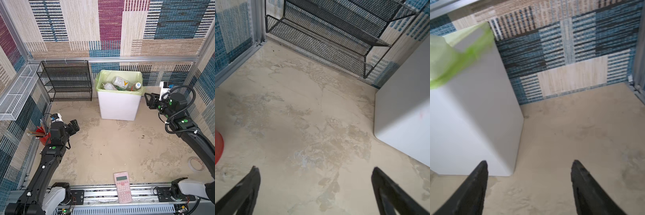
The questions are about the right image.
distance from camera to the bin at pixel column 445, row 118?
Around 21.8 cm.

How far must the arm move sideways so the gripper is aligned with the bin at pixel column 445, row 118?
Maybe 14.0 cm left.

